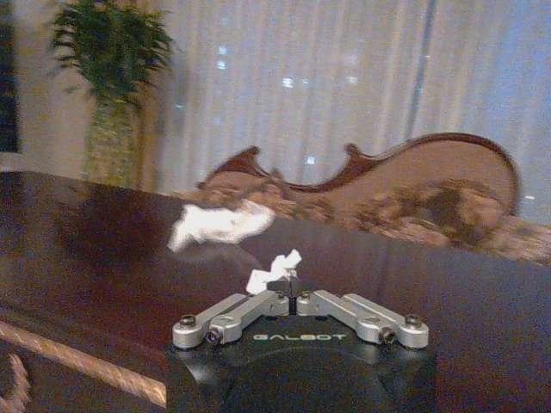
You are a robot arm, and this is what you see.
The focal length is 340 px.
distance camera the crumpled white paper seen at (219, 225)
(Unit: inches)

18.6 inches

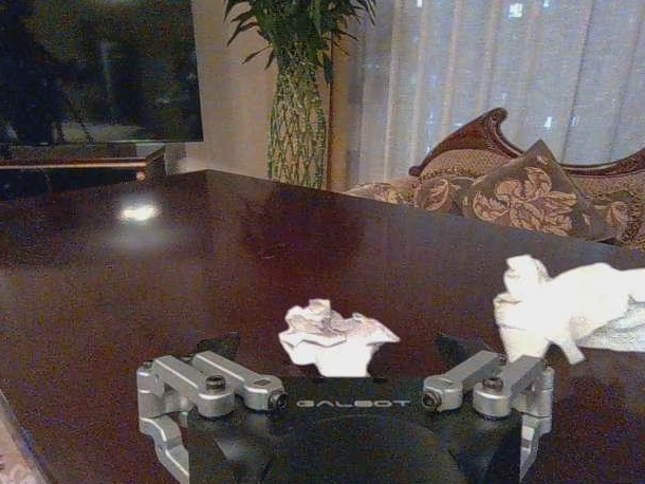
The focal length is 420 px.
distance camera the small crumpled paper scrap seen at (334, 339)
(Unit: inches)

8.5 inches

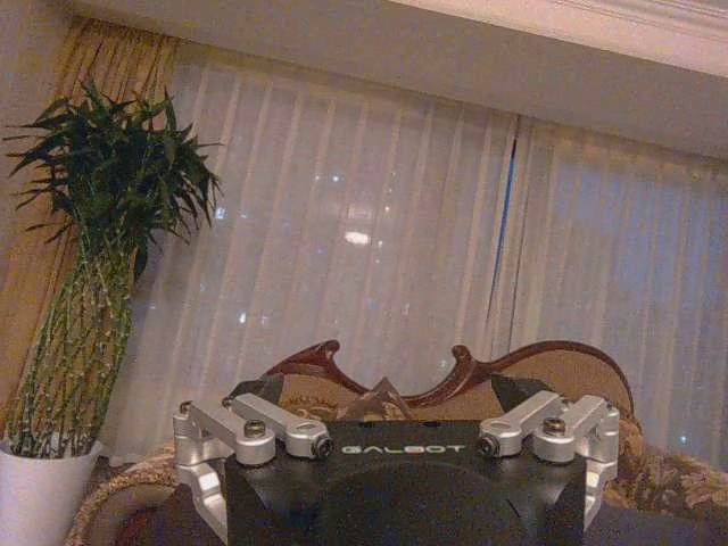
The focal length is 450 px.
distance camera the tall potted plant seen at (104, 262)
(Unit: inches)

68.5 inches

